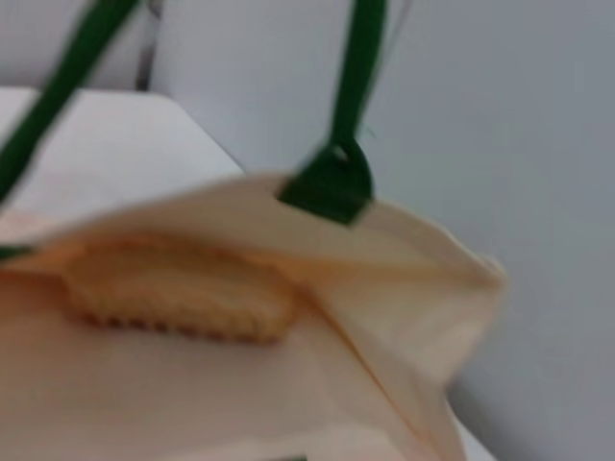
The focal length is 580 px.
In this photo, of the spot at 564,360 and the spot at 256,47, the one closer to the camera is the spot at 564,360.
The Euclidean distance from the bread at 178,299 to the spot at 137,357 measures 4 cm.
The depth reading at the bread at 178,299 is 34 cm.
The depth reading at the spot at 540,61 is 36 cm.
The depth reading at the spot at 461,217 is 41 cm.
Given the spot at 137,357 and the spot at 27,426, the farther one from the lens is the spot at 137,357.
